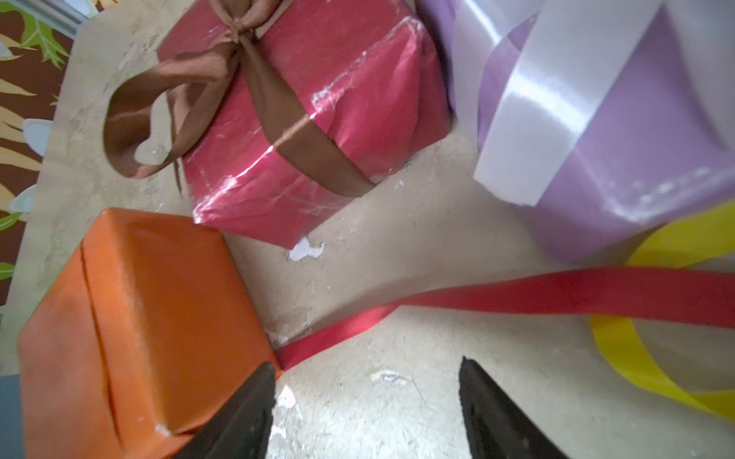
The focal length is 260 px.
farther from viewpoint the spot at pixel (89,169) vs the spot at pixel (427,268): spot at pixel (89,169)
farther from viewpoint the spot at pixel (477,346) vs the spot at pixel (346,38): spot at pixel (477,346)
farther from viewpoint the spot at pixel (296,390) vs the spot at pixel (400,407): spot at pixel (296,390)
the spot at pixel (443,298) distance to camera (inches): 5.8
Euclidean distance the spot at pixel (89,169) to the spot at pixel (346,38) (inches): 17.9
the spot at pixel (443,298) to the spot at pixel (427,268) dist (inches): 0.7
